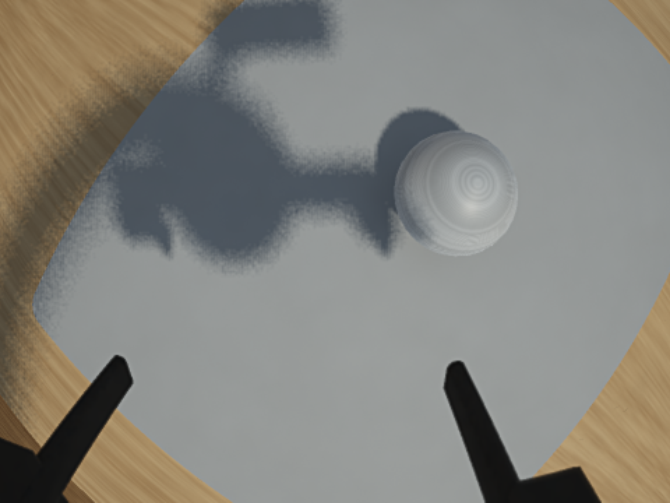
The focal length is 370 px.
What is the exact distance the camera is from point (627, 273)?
0.18 metres

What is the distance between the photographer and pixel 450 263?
18.5 centimetres

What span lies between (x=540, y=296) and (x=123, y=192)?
24.4 centimetres

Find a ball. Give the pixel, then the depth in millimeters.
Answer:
(455, 193), 132 millimeters

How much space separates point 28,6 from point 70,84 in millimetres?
131

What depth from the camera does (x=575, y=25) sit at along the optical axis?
7.20 inches

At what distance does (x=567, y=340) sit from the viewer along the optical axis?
184 mm

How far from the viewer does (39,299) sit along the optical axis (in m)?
0.19

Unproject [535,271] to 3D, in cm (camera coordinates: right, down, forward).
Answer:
(11.0, 1.1, 18.4)

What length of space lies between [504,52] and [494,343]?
169mm

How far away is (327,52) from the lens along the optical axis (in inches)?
7.35

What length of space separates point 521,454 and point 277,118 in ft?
0.80

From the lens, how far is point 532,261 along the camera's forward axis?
0.604ft

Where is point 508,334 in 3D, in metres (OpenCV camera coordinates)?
(0.095, 0.045, 0.184)

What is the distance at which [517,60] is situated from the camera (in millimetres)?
184
